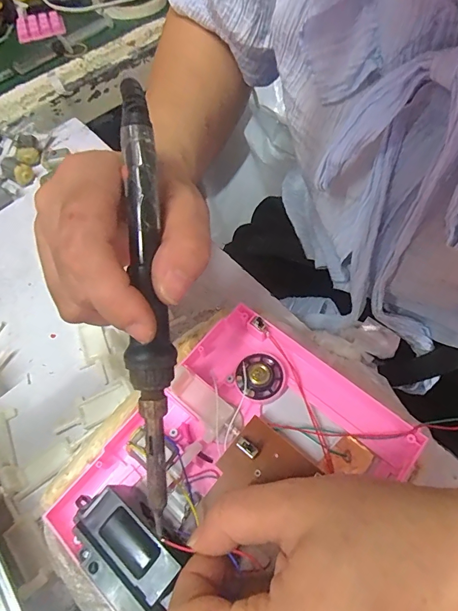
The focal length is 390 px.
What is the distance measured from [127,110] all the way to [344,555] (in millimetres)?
189

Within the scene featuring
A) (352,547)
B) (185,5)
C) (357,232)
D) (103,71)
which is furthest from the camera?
(103,71)

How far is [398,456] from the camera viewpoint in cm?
21.2

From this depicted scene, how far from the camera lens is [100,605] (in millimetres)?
196

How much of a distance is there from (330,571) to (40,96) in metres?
0.489

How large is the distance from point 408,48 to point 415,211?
77 mm

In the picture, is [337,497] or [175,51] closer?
[337,497]

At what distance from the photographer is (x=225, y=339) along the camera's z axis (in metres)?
0.255

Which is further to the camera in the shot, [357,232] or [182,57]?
[182,57]

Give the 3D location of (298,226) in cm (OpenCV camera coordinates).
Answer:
(6.8, -7.6, 38.2)

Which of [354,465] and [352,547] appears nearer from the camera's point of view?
[352,547]

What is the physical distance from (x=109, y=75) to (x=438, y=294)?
1.379 ft

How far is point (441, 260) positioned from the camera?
9.12 inches

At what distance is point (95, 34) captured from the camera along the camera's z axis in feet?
1.605

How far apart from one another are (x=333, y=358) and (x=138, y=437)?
0.123 metres

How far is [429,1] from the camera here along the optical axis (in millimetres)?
165

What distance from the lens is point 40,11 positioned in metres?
0.518

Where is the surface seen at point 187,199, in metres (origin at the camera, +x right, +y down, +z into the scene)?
(-0.019, -0.049, 0.182)

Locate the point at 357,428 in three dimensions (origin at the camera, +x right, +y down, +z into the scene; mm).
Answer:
(73, 70, 223)

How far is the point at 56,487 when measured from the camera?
21.5 cm

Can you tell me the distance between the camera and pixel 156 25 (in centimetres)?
47.4

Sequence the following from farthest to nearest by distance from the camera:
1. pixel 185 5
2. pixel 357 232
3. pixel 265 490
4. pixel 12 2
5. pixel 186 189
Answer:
pixel 12 2
pixel 185 5
pixel 357 232
pixel 186 189
pixel 265 490

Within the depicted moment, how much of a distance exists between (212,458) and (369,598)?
0.117 m
